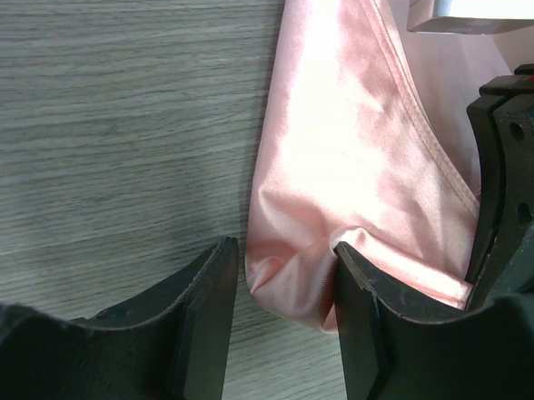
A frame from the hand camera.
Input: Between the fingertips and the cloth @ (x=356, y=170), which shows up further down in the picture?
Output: the fingertips
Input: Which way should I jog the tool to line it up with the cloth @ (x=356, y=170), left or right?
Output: right
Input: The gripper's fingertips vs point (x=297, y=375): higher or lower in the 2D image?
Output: higher
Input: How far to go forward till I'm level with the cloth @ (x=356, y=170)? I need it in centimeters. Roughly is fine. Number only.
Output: 4
